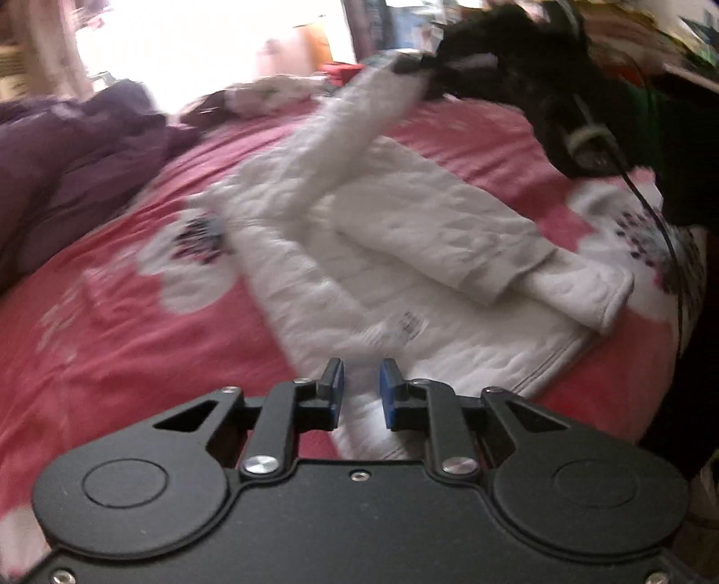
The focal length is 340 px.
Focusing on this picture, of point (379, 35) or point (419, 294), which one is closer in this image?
point (419, 294)

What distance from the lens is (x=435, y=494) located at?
0.171 ft

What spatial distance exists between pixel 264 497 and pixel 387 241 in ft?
0.642

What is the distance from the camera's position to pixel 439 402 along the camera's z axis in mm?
88

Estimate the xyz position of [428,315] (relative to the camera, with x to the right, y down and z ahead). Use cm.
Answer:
(4.1, 1.5, 19.9)

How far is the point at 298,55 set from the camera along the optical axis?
290.5 centimetres

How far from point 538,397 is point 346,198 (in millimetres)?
203

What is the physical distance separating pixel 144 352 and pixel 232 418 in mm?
193

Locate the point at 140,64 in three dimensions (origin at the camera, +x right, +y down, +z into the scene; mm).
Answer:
(-2133, -2190, 2151)

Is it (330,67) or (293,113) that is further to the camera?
(293,113)

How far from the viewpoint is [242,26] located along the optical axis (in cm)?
247.4

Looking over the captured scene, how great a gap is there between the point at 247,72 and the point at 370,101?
11.509ft

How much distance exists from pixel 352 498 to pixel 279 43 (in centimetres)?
385.7

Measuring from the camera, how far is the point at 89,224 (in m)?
0.492

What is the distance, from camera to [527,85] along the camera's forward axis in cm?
21.0

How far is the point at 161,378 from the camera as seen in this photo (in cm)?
20.1

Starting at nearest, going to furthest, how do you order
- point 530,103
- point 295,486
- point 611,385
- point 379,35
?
point 295,486
point 611,385
point 530,103
point 379,35

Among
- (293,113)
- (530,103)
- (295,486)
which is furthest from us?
(293,113)

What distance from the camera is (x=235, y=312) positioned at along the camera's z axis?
238 mm

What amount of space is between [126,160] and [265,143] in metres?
0.329

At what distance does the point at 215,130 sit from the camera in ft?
2.653

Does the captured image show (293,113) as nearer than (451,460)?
No

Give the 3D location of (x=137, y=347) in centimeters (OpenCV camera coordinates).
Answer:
(-17.9, 4.6, 22.3)
